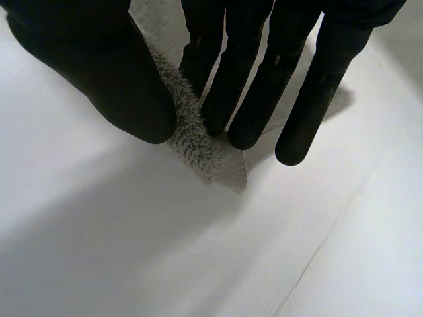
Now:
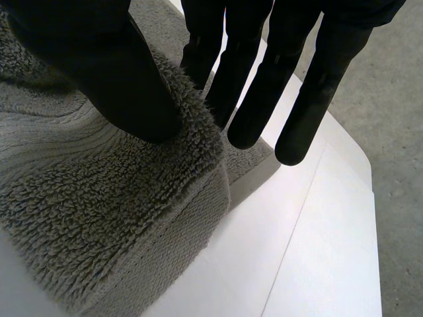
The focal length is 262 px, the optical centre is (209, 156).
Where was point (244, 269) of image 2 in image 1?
[302, 222]
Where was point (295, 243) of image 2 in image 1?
[352, 211]
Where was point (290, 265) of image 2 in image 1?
[344, 227]
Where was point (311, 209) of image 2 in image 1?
[374, 185]
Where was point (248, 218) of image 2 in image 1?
[311, 183]
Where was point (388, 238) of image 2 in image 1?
out of view
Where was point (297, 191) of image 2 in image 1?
[362, 166]
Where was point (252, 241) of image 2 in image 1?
[312, 202]
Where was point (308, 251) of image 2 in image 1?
[364, 220]
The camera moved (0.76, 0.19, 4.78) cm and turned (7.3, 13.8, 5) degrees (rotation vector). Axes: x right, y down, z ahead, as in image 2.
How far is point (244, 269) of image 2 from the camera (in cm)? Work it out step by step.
Match in image 1: (302, 222)
Lens distortion: small
With the camera's turn undone = (302, 222) rotated by (-7.3, -13.8, -5) degrees = (244, 248)
Disparity in y = 248 - 269 = -21 px
Pixels from centre = 248 - 156 = 92 px
Depth = (focal length × move down - pixels from centre × move ahead) / disparity = (262 × 0.19 - 92 × 4.78) / (-21) = (49.78 - 439.76) / (-21) = -389.98 / (-21) = 18.6 cm
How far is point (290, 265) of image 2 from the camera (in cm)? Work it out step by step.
Match in image 1: (344, 227)
Lens distortion: small
With the camera's turn undone = (344, 227) rotated by (-7.3, -13.8, -5) degrees = (282, 247)
Disparity in y = 247 - 265 = -18 px
Pixels from centre = 247 - 156 = 91 px
Depth = (focal length × move down - pixels from centre × move ahead) / disparity = (262 × 0.19 - 91 × 4.78) / (-18) = (49.78 - 434.98) / (-18) = -385.2 / (-18) = 21.4 cm
